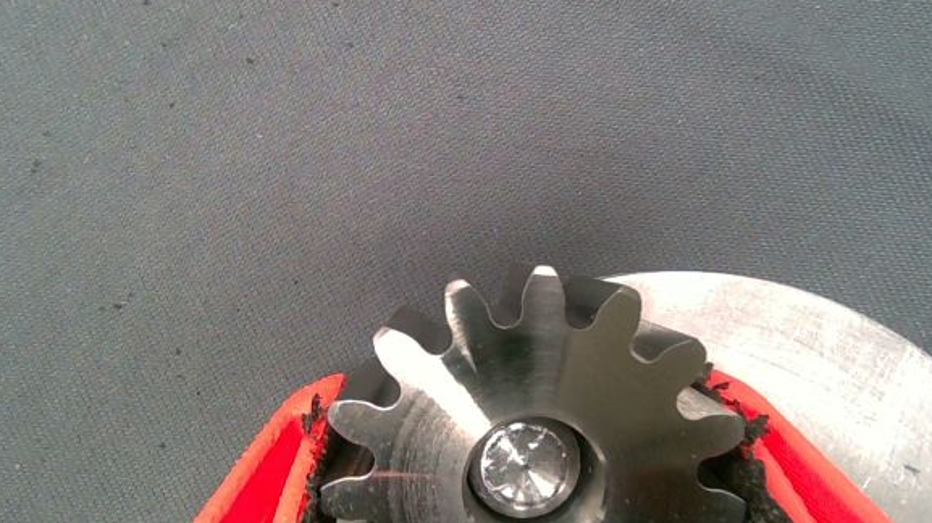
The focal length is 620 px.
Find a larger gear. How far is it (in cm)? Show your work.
Pixel: (548, 384)
Edges: (367, 447), (732, 447)
Span in the image = 732 - 367 = 365 px
True span: about 4.3 cm
Depth = focal length * true span / span in the image = 620 * 4.3 / 365 = 7.3 cm
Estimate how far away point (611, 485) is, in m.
0.071
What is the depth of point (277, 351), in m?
0.106
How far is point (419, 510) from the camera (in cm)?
7.0
